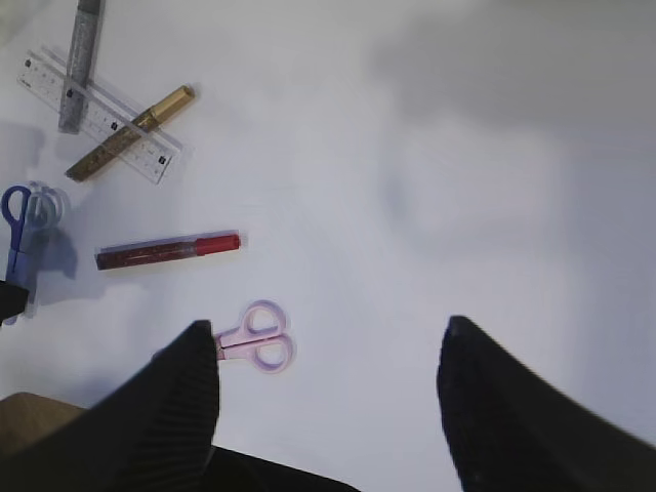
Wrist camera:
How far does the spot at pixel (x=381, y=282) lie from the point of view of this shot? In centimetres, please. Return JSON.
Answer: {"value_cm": 35.2}
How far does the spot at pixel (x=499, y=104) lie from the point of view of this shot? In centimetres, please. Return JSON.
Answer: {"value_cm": 31.9}
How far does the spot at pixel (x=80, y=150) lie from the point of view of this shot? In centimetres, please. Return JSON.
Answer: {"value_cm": 42.9}
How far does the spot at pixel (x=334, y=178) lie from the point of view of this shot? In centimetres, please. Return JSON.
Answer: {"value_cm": 35.8}
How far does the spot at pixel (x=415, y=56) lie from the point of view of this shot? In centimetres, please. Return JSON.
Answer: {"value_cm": 33.3}
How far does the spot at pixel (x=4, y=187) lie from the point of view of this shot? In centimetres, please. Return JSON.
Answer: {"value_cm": 46.0}
